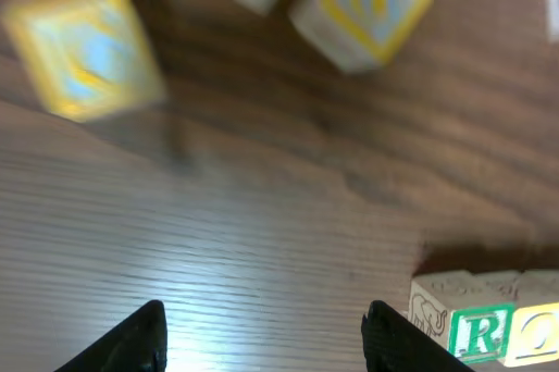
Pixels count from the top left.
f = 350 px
Please estimate the fingertips' distance from the yellow block located at <79, 38>. (Unit: centimeters)

9.4

